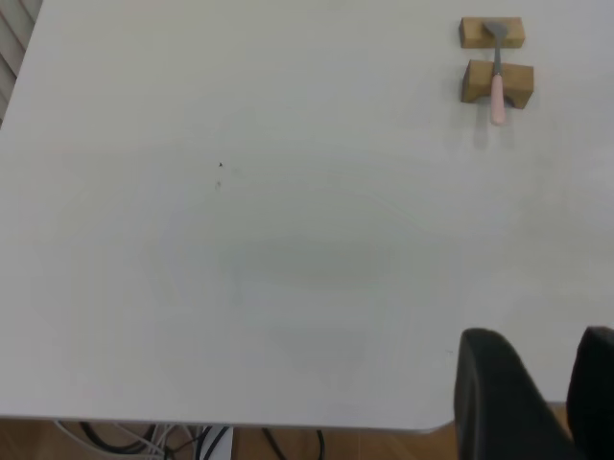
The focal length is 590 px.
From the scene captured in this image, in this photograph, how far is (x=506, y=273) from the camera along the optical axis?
19.81 inches

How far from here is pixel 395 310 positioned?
489 millimetres

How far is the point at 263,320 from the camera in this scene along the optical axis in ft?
1.590

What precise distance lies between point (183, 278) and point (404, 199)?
0.209 m

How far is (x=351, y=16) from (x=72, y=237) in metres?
0.367

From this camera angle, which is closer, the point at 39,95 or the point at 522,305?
the point at 522,305

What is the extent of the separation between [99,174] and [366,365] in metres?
0.300

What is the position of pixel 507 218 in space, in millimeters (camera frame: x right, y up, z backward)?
(174, 17, -528)

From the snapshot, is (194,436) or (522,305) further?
(194,436)

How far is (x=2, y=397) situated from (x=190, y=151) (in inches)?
10.25

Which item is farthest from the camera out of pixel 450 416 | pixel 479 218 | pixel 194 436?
pixel 194 436

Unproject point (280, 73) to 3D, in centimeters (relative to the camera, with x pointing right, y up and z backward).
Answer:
(-3.4, 16.8, -60.4)

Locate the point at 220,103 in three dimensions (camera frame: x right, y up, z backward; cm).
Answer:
(-9.3, 13.3, -58.6)

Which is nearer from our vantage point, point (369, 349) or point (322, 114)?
point (369, 349)

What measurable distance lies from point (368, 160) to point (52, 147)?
300 millimetres

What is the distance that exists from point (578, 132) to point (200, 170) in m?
0.362

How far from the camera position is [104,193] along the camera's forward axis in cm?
53.9

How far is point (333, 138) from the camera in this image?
56.7 centimetres

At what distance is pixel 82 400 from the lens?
45.6cm

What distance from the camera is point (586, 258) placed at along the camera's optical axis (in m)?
0.510

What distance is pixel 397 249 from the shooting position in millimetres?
514

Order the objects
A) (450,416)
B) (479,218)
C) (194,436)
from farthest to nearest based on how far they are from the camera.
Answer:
(194,436) → (479,218) → (450,416)

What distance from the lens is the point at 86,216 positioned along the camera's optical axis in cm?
52.8
